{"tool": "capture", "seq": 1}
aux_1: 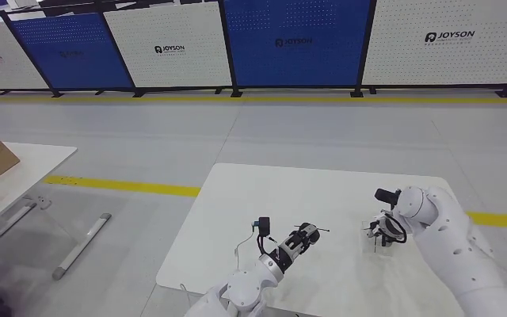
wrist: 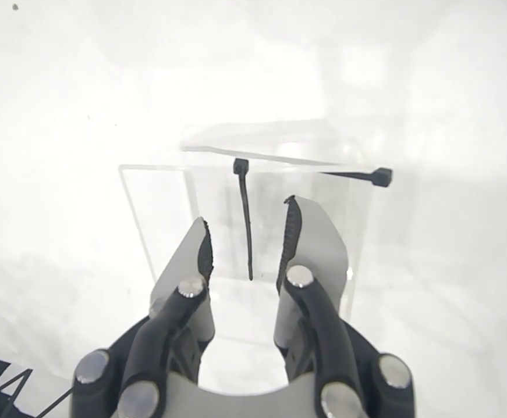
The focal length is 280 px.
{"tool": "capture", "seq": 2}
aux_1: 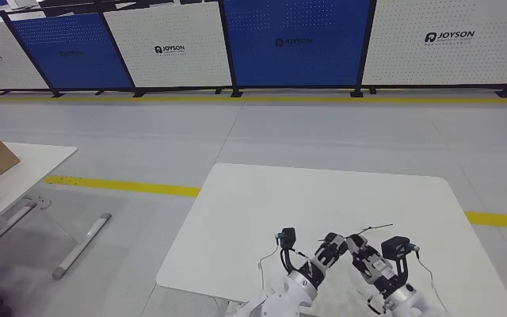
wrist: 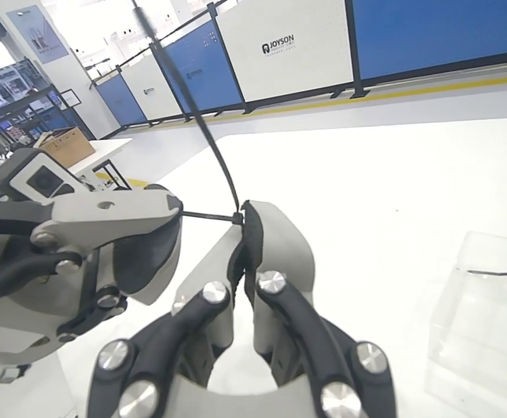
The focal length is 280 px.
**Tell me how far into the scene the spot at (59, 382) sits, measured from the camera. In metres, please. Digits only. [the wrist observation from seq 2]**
1.155

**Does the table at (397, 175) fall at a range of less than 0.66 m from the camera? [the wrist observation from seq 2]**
yes

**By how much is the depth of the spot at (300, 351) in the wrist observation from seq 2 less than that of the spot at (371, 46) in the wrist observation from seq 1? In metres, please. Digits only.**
0.031

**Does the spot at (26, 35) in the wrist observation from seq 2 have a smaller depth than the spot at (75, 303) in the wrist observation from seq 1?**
no

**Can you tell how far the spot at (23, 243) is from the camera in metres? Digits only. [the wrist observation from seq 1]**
0.209

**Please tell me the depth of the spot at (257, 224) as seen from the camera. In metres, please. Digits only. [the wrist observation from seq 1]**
0.145

